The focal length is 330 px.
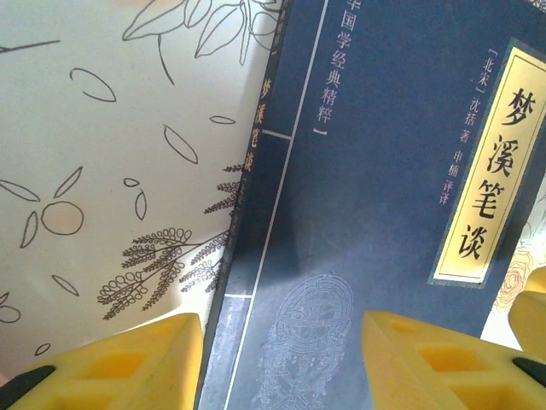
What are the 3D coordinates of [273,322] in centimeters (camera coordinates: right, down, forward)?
(-0.1, 3.8, 10.9)

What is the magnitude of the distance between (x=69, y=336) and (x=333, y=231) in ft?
0.273

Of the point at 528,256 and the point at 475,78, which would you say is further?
the point at 528,256

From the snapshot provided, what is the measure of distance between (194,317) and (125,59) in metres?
0.067

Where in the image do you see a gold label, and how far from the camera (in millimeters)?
[487, 179], 131 millimeters

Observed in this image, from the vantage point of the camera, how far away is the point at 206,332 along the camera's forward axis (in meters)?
0.107

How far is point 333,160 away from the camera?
0.334 feet

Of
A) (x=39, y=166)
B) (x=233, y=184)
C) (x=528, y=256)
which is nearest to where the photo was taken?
(x=39, y=166)

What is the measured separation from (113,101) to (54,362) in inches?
2.35

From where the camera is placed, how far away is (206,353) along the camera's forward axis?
0.106 meters

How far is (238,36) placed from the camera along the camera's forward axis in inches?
3.55

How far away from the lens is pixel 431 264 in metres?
0.131

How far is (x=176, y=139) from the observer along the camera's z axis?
0.090 m

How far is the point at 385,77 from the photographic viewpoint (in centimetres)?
10.3

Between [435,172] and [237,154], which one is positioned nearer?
[237,154]

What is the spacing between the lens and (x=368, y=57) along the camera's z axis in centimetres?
10.0

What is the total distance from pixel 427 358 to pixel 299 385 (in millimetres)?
64

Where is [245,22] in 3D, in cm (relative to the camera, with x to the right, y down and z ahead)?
(-0.8, -5.0, 9.0)
